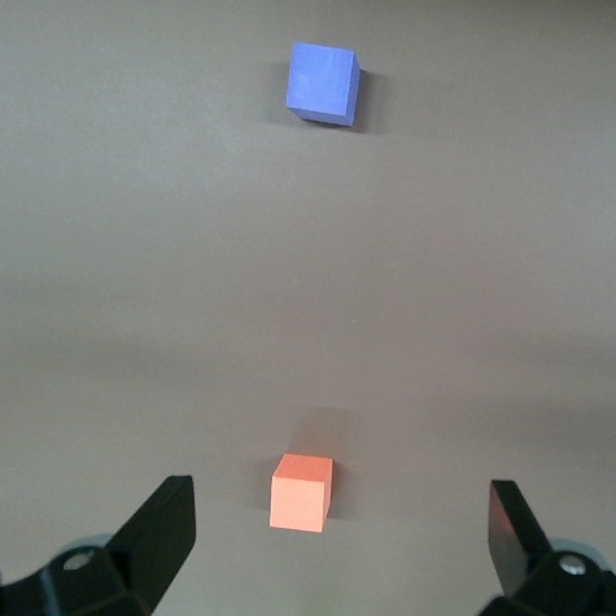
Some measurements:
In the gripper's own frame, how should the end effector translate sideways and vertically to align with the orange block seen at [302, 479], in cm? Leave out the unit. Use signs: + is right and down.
[-7, 18]
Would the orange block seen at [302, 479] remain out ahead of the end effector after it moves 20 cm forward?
Yes.
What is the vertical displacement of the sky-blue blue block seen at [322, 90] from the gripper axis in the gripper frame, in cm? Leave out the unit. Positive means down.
-23
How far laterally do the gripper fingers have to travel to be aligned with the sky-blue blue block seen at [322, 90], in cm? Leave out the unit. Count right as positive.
-4
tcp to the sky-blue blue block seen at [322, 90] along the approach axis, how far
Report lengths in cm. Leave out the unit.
35
